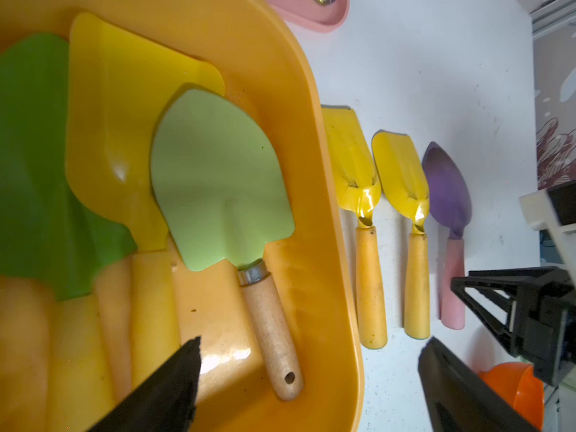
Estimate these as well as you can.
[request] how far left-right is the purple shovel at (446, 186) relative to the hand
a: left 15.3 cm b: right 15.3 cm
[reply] b
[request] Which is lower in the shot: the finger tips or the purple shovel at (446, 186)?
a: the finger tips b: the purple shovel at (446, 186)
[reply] a
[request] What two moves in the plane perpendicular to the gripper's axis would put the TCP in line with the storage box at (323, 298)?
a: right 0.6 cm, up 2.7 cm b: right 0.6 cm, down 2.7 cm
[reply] b
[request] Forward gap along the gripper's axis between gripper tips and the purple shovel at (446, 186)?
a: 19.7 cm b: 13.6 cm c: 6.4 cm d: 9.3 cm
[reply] a
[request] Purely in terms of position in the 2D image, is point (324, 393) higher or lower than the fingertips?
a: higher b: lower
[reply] b
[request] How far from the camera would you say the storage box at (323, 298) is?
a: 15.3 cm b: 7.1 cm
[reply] a
